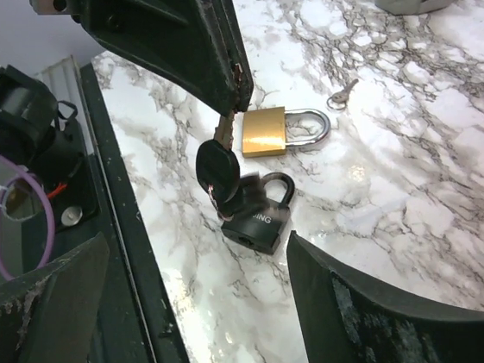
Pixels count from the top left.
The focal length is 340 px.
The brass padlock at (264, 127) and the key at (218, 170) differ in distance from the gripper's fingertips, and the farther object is the brass padlock.
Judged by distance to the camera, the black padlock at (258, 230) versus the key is farther.
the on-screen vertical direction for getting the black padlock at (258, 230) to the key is up
